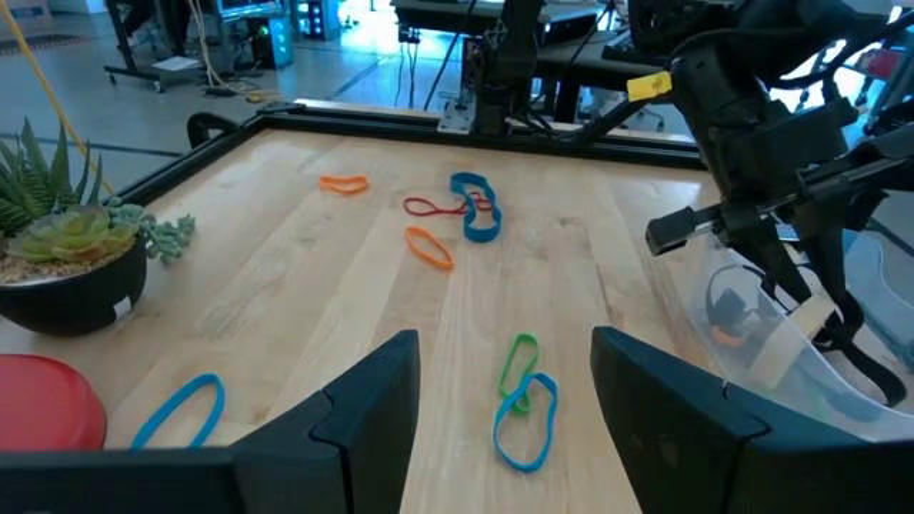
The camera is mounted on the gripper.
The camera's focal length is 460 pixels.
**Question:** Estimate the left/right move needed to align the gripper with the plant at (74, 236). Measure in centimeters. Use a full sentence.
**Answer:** The horizontal offset in the image from the tool tip to the plant at (74, 236) is 26.8 cm left.

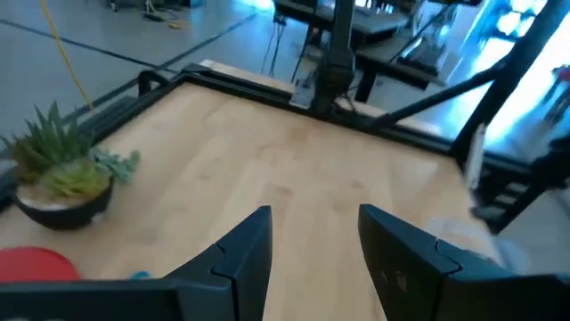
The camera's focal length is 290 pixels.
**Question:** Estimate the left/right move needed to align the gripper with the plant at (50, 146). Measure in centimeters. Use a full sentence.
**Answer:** The horizontal offset in the image from the tool tip to the plant at (50, 146) is 28.6 cm left.

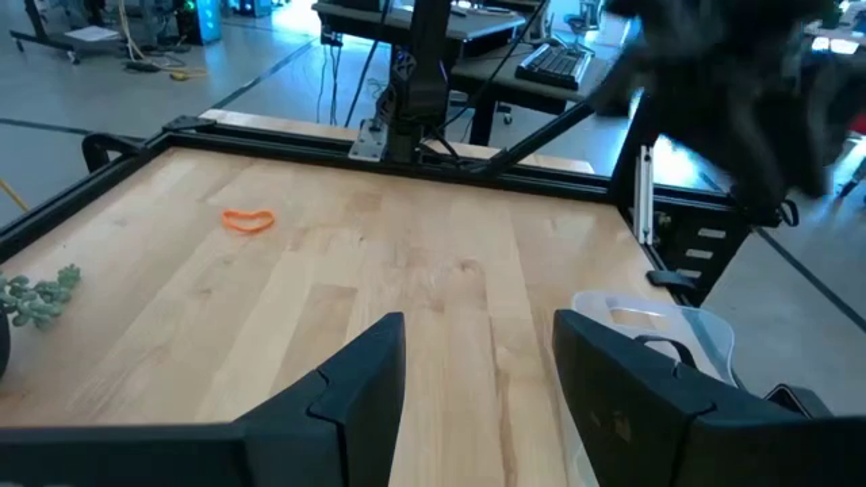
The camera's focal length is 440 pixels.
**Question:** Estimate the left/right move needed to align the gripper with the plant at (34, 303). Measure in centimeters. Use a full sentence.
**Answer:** The horizontal offset in the image from the tool tip to the plant at (34, 303) is 33.7 cm left.

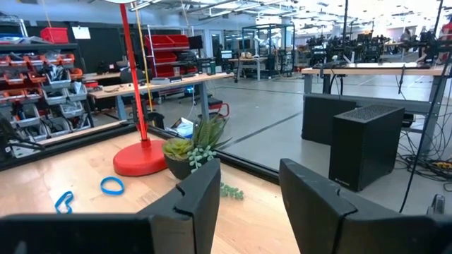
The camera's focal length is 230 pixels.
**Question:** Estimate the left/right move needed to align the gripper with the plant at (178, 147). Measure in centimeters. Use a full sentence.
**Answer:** The horizontal offset in the image from the tool tip to the plant at (178, 147) is 10.5 cm left.

